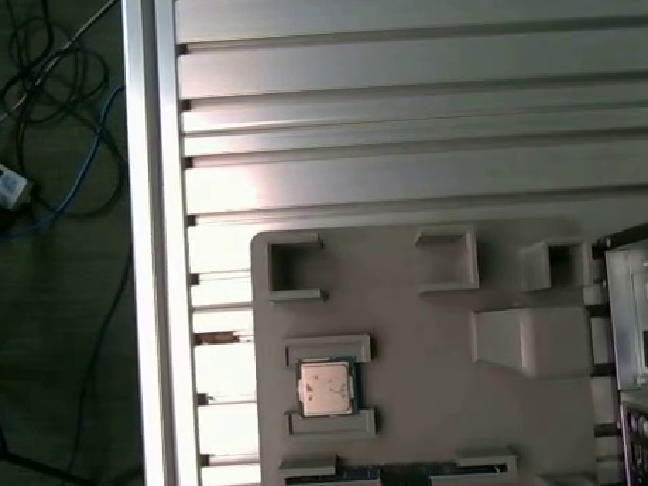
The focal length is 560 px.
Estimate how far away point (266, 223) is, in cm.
37.7
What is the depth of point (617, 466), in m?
0.368
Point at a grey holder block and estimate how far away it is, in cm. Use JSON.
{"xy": [535, 341], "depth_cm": 22.8}
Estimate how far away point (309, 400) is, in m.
0.350
